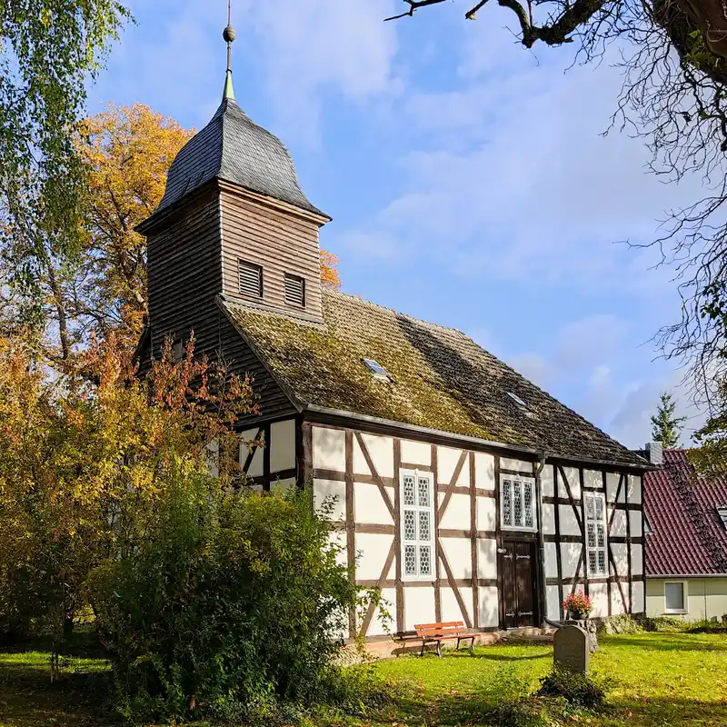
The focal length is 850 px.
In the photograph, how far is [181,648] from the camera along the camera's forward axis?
9312 millimetres

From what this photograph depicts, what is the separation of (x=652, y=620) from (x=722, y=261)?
18.0 meters

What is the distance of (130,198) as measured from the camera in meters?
25.7

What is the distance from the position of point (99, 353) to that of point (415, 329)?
36.4 ft

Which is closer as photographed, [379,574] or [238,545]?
[238,545]

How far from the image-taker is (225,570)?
388 inches

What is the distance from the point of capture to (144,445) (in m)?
11.4

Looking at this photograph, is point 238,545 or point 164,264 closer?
point 238,545

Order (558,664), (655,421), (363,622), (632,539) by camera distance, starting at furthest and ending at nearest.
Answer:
(655,421) > (632,539) > (363,622) > (558,664)

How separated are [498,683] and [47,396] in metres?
7.81

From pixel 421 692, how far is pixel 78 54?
9.55m

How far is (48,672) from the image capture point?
12.3 meters

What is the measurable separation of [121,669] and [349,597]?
282cm

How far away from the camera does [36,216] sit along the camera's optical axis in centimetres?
1120

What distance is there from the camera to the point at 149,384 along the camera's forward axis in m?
18.9

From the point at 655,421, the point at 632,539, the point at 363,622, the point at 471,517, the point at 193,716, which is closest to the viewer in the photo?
the point at 193,716

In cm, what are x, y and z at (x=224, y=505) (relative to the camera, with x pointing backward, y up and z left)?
(-1017, -171, 167)

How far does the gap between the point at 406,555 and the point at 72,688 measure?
6.81 metres

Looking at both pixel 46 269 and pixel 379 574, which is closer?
pixel 46 269

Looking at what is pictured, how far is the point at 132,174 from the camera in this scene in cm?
2534

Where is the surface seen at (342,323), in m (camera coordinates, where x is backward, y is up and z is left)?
(-19.91, 0.95, 0.50)

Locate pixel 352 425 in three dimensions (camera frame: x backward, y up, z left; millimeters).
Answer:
(-15352, -1130, 206)

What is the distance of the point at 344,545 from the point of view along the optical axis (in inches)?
581
